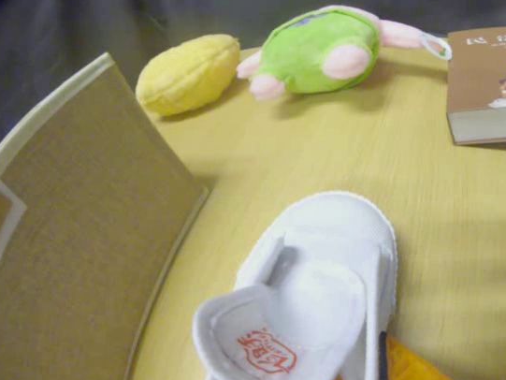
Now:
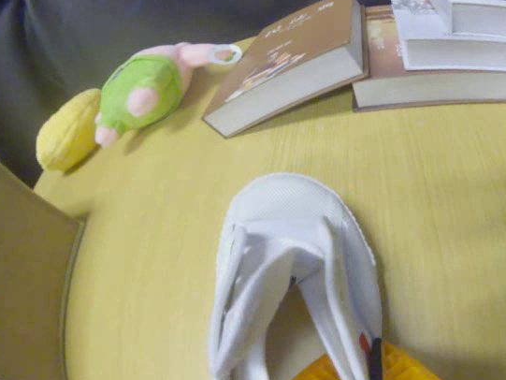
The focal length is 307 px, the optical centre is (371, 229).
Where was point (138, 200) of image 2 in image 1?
[320, 184]
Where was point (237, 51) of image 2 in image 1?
[446, 47]
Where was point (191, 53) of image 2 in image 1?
[396, 31]
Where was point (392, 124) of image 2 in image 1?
out of view
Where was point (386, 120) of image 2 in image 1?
out of view
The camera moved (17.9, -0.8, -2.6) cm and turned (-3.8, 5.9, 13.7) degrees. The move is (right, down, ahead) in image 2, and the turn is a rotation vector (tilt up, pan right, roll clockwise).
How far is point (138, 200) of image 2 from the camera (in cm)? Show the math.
In image 1: (320, 184)
Lens distortion: too large to triangulate
Depth by eye ≈ 26.8 cm
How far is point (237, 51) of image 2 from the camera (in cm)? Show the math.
In image 1: (446, 47)
Lens distortion: too large to triangulate
Depth by eye ≈ 31.8 cm
